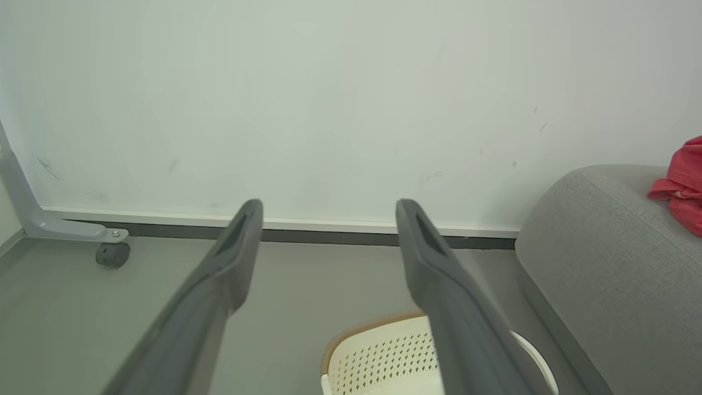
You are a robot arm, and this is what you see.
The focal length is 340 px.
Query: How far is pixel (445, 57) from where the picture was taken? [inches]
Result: That's 25 in.
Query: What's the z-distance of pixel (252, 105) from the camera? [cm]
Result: That's 64 cm.
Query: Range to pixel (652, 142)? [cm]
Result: Looks like 80 cm.
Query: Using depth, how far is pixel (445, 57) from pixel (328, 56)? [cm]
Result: Best guess: 22 cm.
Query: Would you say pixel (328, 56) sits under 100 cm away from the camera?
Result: Yes
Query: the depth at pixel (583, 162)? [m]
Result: Estimated at 0.80 m.
